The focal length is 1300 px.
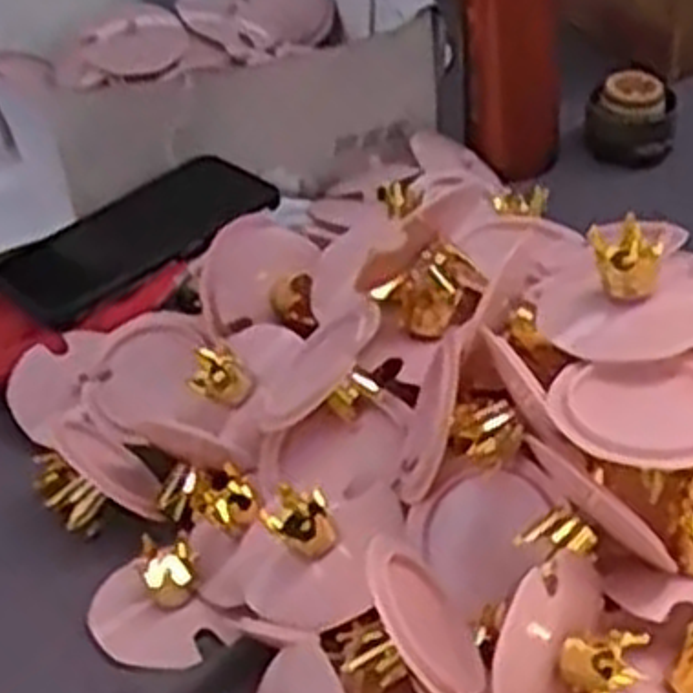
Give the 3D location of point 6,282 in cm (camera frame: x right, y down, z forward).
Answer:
(-22.3, -4.1, 88.1)

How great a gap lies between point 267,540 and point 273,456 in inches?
1.68

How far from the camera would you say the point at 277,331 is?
72.5cm

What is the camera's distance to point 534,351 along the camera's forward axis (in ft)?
1.84

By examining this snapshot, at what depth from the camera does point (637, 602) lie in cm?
50.2

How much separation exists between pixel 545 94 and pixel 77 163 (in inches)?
13.11

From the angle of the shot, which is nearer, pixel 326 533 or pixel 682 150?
pixel 326 533

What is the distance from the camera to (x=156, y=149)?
2.967 ft

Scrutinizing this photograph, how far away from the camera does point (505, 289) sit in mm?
564

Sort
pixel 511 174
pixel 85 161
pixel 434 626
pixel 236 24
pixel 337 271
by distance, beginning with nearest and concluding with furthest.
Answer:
pixel 434 626
pixel 337 271
pixel 85 161
pixel 511 174
pixel 236 24

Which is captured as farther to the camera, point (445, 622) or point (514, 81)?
point (514, 81)

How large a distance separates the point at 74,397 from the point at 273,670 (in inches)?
10.98

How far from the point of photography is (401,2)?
106.1cm

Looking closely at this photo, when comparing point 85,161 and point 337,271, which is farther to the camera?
point 85,161

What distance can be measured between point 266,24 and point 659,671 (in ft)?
2.45

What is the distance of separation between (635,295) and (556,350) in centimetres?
5.0

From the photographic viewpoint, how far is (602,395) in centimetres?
49.0

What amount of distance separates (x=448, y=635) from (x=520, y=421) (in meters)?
0.09

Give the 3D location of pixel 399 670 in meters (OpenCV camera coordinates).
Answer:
(0.020, 0.126, 0.500)

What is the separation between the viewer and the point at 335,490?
1.979ft

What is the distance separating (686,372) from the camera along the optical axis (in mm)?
498

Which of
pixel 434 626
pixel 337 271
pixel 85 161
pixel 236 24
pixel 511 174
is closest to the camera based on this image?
pixel 434 626

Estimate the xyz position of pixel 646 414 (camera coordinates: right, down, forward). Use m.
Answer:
(0.112, 0.025, 0.478)
